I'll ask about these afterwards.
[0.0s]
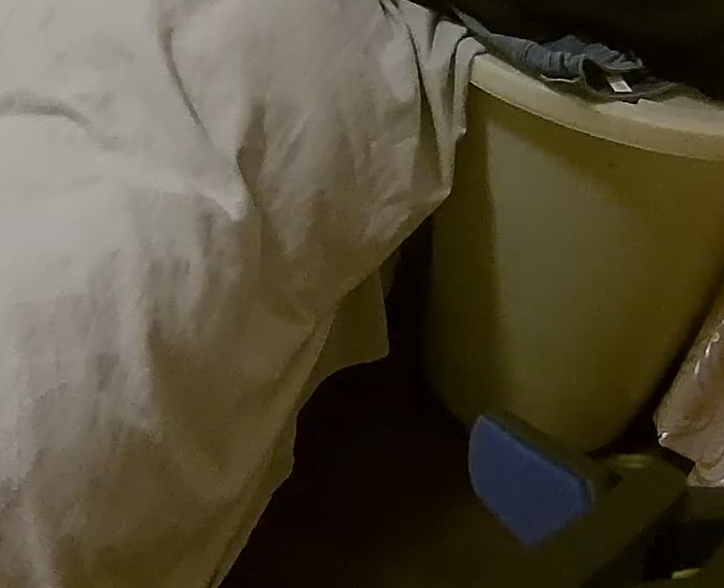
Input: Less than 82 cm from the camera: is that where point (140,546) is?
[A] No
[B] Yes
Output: B
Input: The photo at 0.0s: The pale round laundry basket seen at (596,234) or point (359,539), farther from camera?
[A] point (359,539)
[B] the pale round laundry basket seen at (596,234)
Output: A
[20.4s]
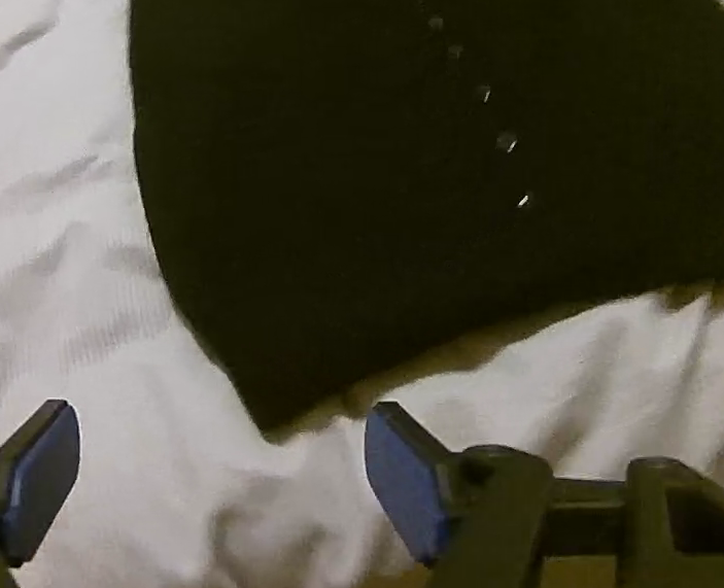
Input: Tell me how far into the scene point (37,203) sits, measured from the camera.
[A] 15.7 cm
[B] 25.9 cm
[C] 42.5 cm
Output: C
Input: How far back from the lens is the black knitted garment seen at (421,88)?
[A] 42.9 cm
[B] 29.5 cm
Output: A
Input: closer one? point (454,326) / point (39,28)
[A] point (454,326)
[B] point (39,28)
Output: A
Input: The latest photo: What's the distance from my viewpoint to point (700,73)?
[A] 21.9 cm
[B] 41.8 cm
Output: B
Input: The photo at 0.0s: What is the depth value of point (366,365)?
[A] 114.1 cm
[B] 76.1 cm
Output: A
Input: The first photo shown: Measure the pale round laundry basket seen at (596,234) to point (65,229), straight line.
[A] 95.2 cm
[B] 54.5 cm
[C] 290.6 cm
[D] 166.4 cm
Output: B
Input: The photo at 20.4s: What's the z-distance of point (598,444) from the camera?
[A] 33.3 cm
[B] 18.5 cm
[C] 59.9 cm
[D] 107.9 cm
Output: A
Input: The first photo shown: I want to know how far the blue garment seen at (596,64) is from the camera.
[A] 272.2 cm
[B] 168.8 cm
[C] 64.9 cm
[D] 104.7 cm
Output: C
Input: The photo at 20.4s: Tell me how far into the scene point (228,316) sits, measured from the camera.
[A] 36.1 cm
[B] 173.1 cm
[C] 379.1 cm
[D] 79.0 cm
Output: A
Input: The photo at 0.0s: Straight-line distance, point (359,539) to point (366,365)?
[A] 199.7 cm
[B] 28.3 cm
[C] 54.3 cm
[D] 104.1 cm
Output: B
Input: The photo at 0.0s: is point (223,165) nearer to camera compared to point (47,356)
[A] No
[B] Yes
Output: A
